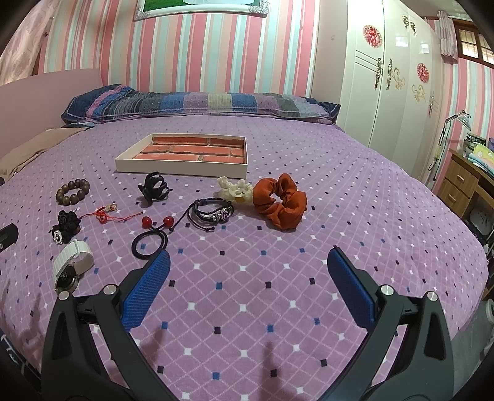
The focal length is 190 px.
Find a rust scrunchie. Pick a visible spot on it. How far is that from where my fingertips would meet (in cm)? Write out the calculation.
Where the fingertips would meet: at (247, 249), depth ~ 12.9 cm
Rust scrunchie: at (285, 215), depth ~ 26.9 cm
Forward = object depth - fingertip depth = 26.9 - 12.9 = 14.0 cm
Right of the fingertips ~ 5.5 cm
Down from the fingertips ~ -1.0 cm
Total distance = sqrt(forward**2 + right**2 + down**2) = sqrt(14.0**2 + 5.5**2 + (-1.0)**2) = 15.1 cm
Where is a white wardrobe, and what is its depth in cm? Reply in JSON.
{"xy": [391, 89], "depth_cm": 111.1}
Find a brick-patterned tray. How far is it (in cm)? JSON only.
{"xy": [167, 153], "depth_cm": 51.8}
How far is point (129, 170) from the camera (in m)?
0.402
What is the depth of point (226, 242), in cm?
25.1
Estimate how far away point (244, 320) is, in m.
0.162
